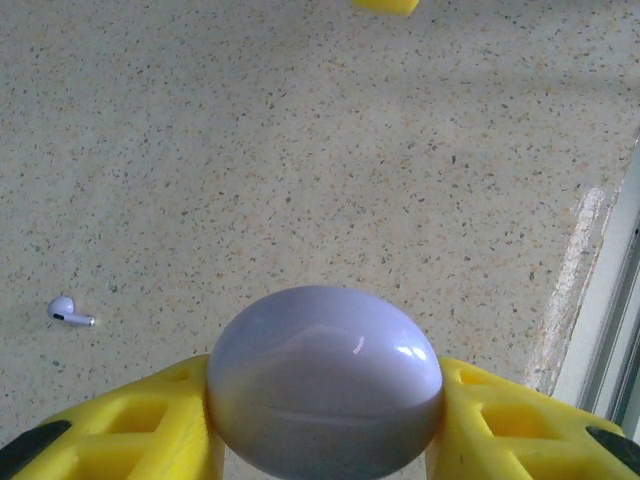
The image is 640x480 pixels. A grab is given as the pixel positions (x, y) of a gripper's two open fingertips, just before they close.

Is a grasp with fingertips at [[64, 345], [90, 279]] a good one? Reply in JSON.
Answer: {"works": true}

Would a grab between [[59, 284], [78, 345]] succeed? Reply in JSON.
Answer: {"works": true}

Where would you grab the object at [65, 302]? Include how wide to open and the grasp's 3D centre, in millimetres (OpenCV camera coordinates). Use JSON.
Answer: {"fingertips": [[66, 335], [85, 287]], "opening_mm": 34, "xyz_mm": [-170, 50, 268]}

